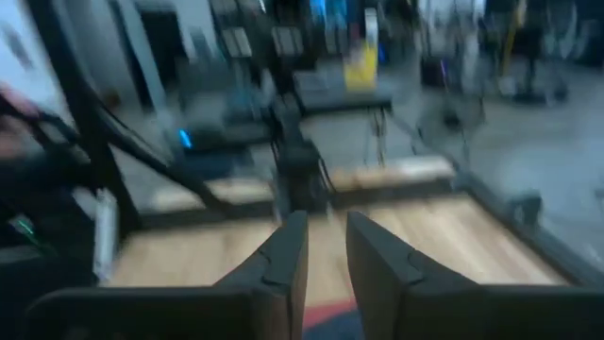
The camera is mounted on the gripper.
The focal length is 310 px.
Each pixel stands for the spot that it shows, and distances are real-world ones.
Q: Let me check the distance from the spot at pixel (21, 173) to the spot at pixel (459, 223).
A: Measured point to point, the spot at pixel (21, 173) and the spot at pixel (459, 223) are 873 millimeters apart.
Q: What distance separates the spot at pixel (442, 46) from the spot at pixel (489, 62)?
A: In the real scene, the spot at pixel (442, 46) and the spot at pixel (489, 62) are separated by 702 millimeters, point to point.
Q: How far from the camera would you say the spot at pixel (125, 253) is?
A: The range from the camera to the spot at pixel (125, 253) is 572 millimeters.
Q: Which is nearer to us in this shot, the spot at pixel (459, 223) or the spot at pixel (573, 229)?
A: From the camera's viewpoint, the closer of the spot at pixel (459, 223) and the spot at pixel (573, 229) is the spot at pixel (459, 223).
